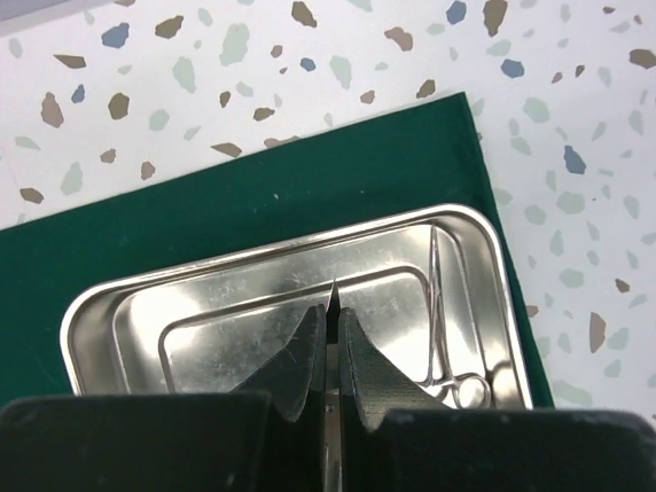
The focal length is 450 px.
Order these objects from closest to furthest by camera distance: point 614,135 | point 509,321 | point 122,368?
point 509,321
point 122,368
point 614,135

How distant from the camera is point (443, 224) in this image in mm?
285

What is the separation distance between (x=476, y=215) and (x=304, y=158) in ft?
0.362

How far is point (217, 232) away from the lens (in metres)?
0.282

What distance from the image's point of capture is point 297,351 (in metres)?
0.103

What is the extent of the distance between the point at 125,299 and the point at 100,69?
14.1 cm

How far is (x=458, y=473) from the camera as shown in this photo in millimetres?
29

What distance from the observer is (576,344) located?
300mm

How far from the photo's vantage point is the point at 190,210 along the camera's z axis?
0.282 meters

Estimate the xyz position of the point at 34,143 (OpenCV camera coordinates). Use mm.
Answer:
(-177, -62, 277)

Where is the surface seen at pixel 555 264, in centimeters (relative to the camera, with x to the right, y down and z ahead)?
(15.4, 1.2, 30.0)

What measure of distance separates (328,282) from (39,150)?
193 millimetres

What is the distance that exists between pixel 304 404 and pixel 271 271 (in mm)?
215

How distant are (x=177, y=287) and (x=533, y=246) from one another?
0.233 m

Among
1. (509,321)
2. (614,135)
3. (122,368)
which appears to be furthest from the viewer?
(614,135)

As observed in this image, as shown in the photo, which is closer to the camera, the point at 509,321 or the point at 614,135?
the point at 509,321

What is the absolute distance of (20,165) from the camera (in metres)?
0.276

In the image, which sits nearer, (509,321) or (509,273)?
(509,321)

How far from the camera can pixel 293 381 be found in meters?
0.085

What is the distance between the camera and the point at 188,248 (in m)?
0.281

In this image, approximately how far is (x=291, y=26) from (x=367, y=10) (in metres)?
0.050

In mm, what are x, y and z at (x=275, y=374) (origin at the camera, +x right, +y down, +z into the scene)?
(-10, 25, 89)
